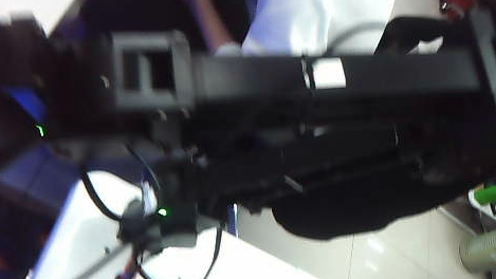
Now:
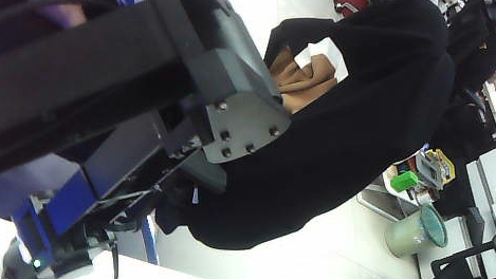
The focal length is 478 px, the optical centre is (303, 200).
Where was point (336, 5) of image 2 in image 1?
[442, 6]
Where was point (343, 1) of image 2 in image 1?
[449, 2]
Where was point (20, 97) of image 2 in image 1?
moved
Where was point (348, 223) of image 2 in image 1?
[423, 229]
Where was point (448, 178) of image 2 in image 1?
out of view
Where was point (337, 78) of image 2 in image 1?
hidden
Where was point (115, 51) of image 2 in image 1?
moved
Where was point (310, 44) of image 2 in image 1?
[420, 43]
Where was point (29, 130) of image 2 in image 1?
moved
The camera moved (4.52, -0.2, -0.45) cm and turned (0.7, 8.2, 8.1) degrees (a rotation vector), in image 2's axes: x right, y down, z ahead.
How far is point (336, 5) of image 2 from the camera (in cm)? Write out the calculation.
Same point in image 1: (442, 6)
Lens distortion: small
Corrected for the turn = (442, 6) rotated by (-0.7, -8.2, -8.1) degrees = (343, 5)
Disparity in x = 343 − 336 = 7 px, too small to triangulate
Depth by eye ≈ 401.7 cm
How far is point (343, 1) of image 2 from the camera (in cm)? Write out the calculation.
Same point in image 1: (449, 2)
Lens distortion: small
Corrected for the turn = (449, 2) rotated by (-0.7, -8.2, -8.1) degrees = (349, 1)
Disparity in x = 349 − 343 = 6 px, too small to triangulate
Depth by eye ≈ 401.5 cm
